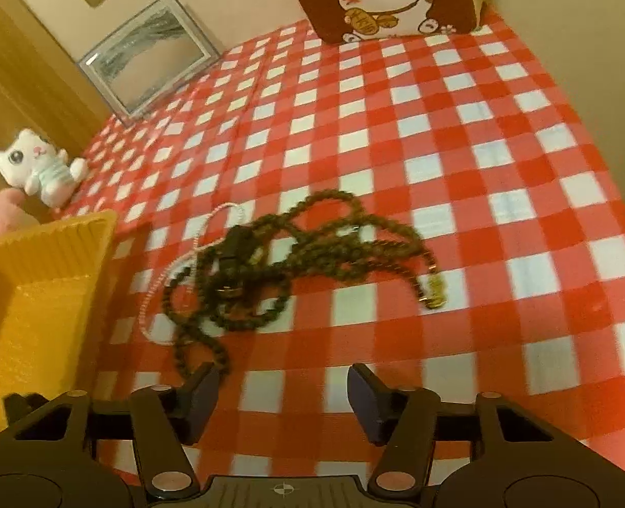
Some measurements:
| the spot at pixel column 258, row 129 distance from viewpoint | 42.0 cm |
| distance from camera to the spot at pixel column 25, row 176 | 50.5 cm |
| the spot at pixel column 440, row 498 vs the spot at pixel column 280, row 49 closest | the spot at pixel column 440, row 498 |
